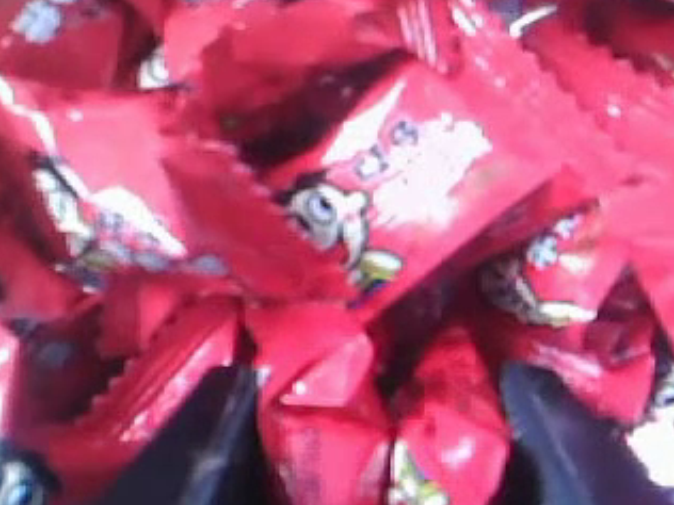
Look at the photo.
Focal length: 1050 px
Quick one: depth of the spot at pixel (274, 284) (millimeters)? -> approximately 109 millimeters
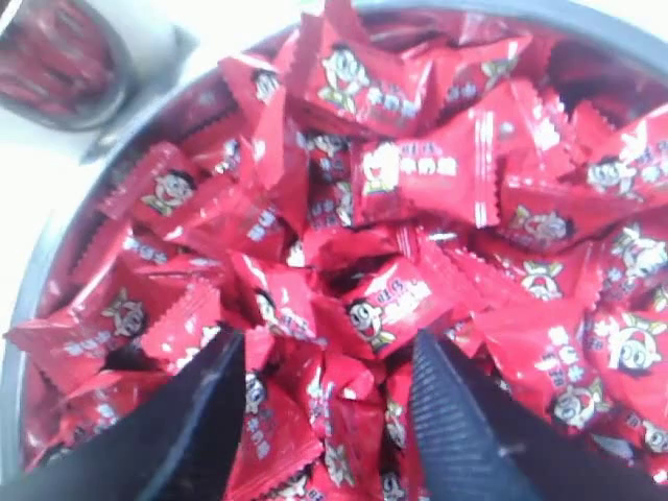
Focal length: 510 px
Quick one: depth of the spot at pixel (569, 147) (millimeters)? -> approximately 139 millimeters
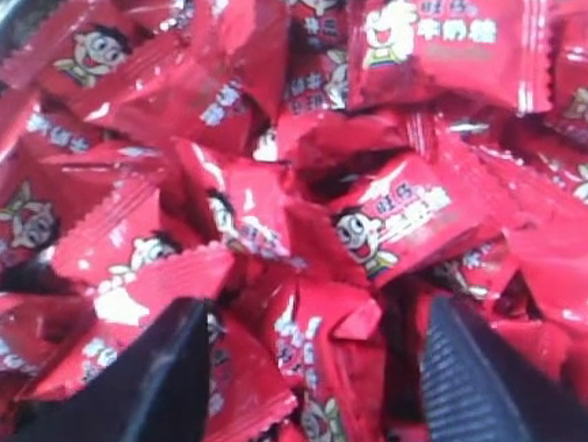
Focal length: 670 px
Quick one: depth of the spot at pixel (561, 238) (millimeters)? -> approximately 131 millimeters
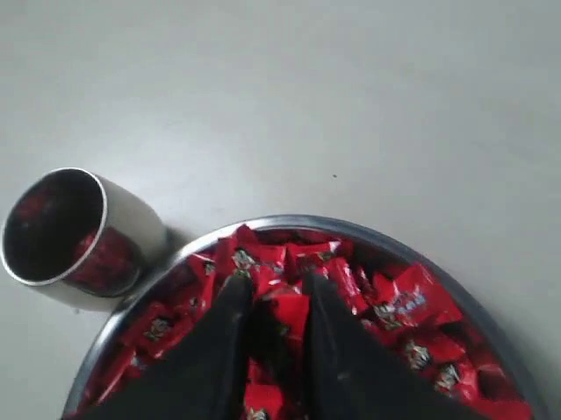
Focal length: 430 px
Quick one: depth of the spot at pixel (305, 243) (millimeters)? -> approximately 242 millimeters
